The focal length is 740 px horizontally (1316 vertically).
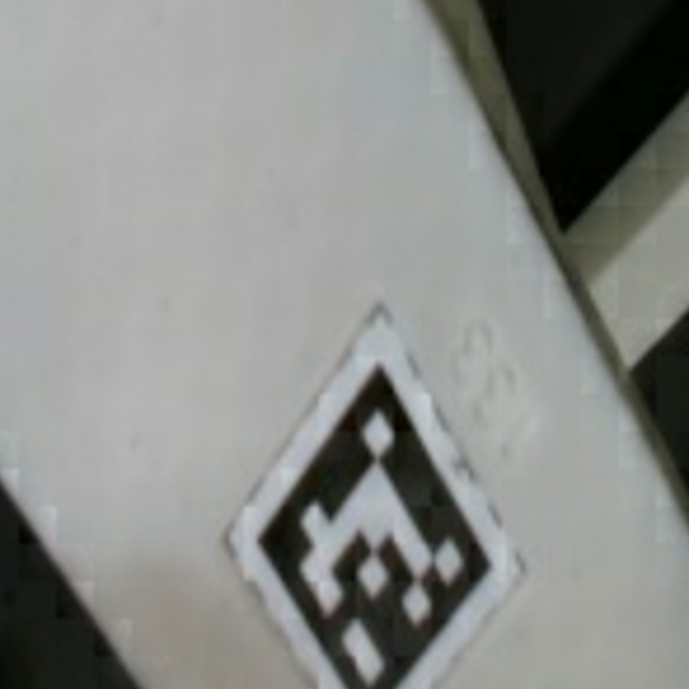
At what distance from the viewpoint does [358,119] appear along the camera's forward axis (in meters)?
0.08

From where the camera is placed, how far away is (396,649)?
9.0cm

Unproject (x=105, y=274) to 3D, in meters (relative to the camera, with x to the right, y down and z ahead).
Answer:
(-0.026, -0.004, 0.081)

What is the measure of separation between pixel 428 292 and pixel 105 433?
0.123 feet

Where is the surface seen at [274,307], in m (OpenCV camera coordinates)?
(-0.008, -0.002, 0.082)

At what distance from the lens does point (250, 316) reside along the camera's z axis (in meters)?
0.08

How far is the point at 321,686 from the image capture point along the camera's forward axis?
3.61 inches

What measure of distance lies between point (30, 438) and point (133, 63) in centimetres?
2.8

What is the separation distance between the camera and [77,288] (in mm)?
82

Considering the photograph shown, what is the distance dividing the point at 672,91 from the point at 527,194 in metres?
0.18

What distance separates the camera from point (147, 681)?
92mm

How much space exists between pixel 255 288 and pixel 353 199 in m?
0.01

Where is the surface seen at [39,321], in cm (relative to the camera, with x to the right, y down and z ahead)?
(-3.3, -0.2, 8.3)

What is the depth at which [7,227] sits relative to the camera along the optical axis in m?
0.08

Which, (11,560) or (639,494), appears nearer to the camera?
(639,494)

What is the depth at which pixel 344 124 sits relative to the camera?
3.04 inches

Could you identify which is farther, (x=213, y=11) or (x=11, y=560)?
(x=11, y=560)

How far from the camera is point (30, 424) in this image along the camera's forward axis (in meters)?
0.09

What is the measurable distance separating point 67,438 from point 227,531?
0.02 metres
